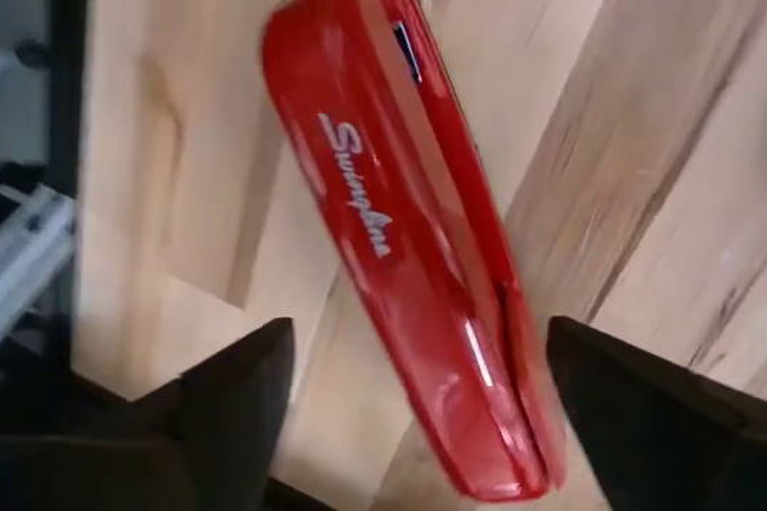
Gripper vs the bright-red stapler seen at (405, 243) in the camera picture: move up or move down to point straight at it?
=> Up.
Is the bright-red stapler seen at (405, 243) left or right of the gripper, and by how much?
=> Left 0.6 cm.
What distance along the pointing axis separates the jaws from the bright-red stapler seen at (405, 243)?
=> 0.7 cm.
